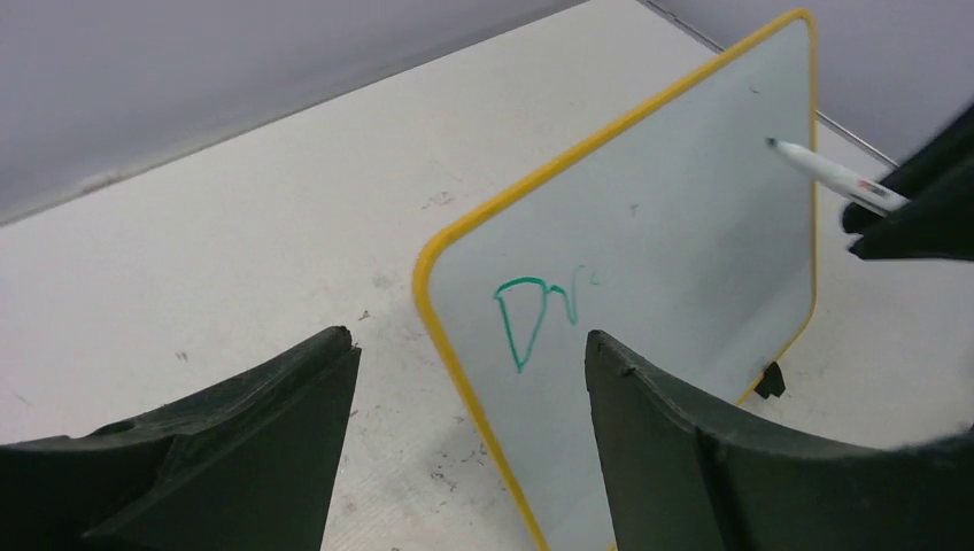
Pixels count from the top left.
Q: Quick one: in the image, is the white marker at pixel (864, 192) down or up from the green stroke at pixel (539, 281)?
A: up
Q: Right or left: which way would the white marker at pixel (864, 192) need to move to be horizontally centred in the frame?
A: left
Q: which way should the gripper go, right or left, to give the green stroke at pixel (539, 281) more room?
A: left
